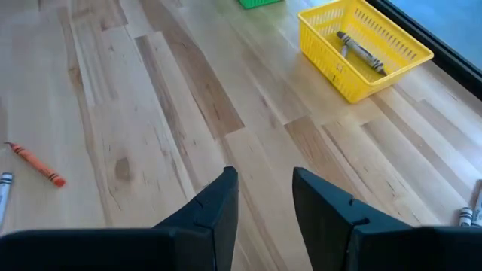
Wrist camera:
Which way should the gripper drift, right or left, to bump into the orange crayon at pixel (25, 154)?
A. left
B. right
A
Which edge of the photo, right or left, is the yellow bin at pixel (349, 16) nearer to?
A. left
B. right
B
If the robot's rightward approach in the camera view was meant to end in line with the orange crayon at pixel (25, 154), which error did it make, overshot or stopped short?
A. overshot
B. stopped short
A
